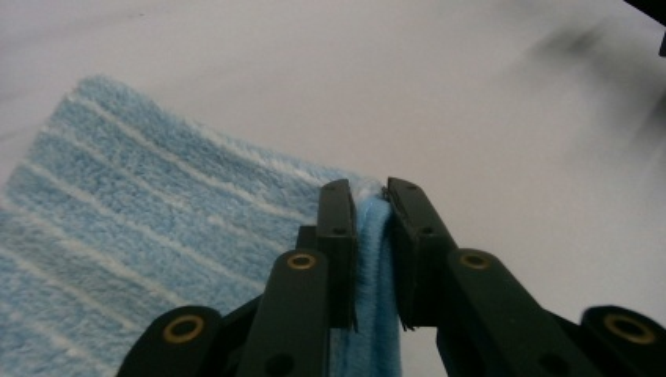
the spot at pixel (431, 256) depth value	6.7 cm.
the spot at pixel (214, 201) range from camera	10.3 cm.
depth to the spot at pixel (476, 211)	17.9 cm.
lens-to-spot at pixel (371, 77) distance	21.3 cm.
